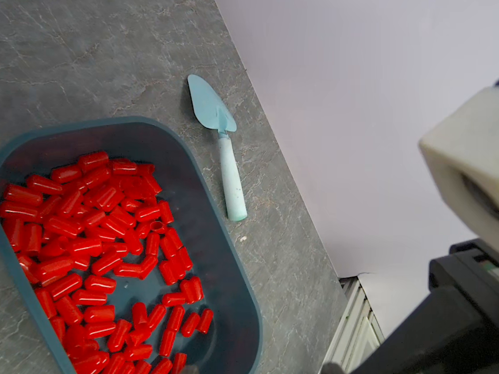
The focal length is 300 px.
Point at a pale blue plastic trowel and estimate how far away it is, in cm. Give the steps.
Location: (222, 144)
Opposite edges: (202, 78), (246, 216)
Apparent span = √((246 − 202)² + (216 − 78)²) = 145 px
Physical span ≈ 19.2 cm
Distance from the camera = focal length × physical span ÷ apparent span = 300 × 19.2 ÷ 145 = 39.7 cm
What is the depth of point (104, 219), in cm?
26.1
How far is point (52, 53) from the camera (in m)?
0.280
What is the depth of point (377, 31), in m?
0.431
